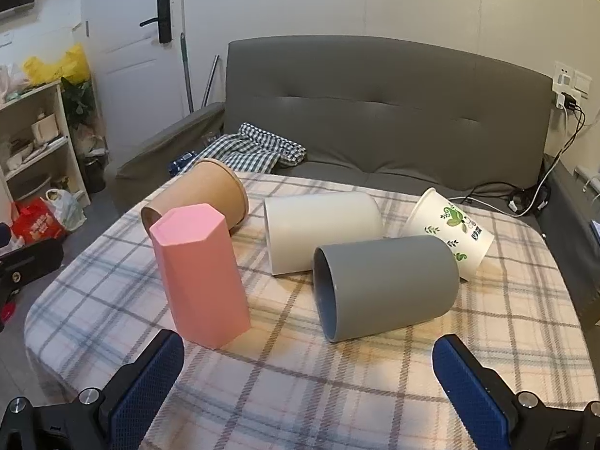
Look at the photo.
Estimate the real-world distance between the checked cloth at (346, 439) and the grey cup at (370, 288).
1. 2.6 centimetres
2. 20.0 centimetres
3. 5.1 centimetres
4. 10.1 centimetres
4
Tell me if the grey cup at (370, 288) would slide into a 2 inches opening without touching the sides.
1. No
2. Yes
1
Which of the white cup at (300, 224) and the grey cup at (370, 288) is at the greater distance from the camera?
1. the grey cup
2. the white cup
2
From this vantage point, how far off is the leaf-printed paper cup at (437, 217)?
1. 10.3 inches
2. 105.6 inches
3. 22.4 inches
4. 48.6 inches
1
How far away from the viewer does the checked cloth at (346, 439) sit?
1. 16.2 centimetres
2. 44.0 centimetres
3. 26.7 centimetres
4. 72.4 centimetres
1
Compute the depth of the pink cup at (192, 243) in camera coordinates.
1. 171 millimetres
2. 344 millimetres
1
